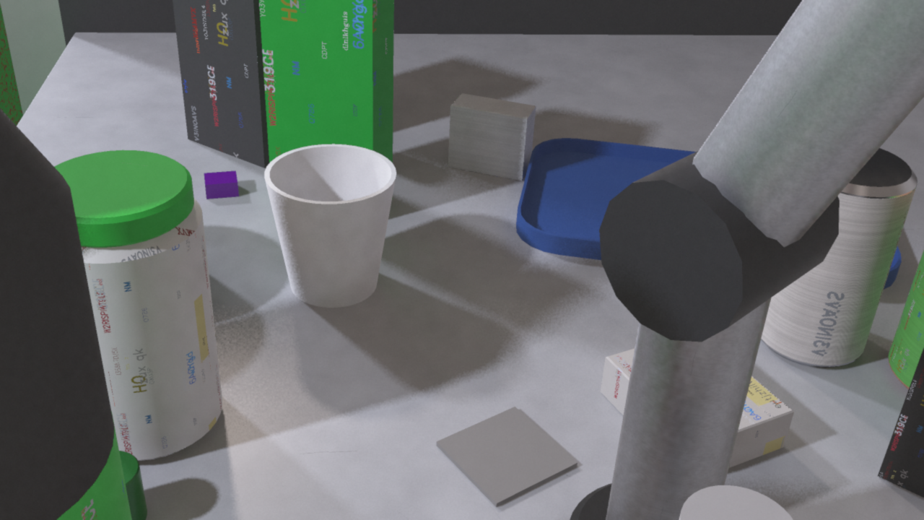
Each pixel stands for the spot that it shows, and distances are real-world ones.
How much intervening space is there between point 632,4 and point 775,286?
0.796m

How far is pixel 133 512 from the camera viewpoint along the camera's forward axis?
0.460 meters

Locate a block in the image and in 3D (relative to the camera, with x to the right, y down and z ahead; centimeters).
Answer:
(221, 185), at (-17.7, -5.5, 73.6)

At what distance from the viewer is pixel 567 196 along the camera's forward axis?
2.500 ft

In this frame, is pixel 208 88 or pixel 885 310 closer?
pixel 885 310

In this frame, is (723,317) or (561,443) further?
(561,443)

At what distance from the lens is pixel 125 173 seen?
18.34 inches

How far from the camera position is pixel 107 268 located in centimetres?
43.8

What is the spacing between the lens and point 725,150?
314 millimetres

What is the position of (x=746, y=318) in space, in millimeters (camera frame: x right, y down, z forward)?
(99, 20, 347)

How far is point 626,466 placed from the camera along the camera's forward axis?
0.400 metres

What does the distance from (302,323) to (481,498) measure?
0.179 metres

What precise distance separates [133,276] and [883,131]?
1.026 feet

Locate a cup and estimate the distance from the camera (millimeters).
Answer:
(331,232), 589 millimeters

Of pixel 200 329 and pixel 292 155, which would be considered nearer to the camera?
pixel 200 329

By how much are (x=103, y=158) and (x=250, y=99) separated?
0.956 ft

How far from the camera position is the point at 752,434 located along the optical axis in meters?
0.514

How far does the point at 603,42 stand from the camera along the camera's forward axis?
1067mm

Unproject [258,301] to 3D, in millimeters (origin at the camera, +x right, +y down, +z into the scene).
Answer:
(-129, 26, 630)
